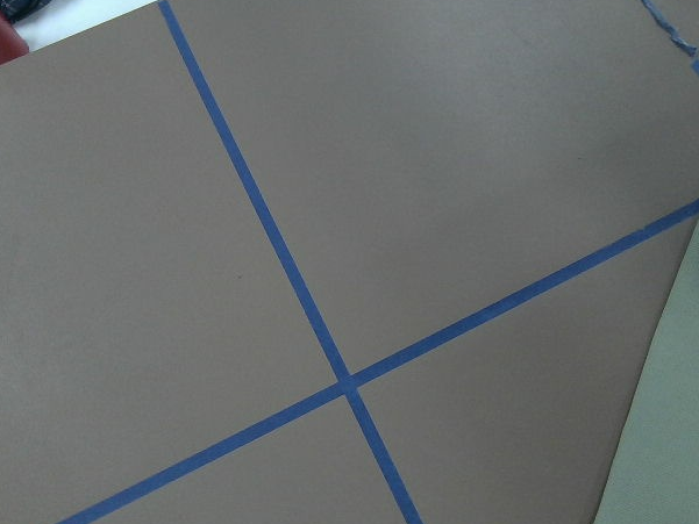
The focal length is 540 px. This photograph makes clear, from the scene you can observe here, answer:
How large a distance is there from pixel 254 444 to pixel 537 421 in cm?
20.7

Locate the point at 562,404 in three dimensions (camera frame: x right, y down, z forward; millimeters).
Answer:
(156, 105, 397)

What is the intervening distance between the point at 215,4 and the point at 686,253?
0.47 m

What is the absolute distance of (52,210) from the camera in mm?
452

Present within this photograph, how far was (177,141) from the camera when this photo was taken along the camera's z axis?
46.9 cm

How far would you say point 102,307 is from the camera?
1.397ft

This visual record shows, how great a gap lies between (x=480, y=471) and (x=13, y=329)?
37.2cm

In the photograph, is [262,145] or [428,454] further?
[262,145]

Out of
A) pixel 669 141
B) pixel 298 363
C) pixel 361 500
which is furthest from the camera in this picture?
pixel 669 141

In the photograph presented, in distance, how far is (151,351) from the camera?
41.5 cm

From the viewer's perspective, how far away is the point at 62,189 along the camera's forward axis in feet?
1.50

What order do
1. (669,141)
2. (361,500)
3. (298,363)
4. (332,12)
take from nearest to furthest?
(361,500) → (298,363) → (669,141) → (332,12)

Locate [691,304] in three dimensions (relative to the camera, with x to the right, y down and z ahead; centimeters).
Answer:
(26.3, 3.3, 41.6)

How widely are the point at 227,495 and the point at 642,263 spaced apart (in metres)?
0.36

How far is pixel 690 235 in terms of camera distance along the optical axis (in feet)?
1.43

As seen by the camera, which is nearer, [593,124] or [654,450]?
[654,450]

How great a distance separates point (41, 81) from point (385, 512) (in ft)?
1.55

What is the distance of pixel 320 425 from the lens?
396 millimetres

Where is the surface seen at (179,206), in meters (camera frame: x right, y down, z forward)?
(-0.141, -0.047, 0.450)

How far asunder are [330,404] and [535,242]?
0.21 meters

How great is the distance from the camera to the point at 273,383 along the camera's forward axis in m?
0.41

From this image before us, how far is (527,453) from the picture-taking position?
388 millimetres

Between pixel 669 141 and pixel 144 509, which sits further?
pixel 669 141
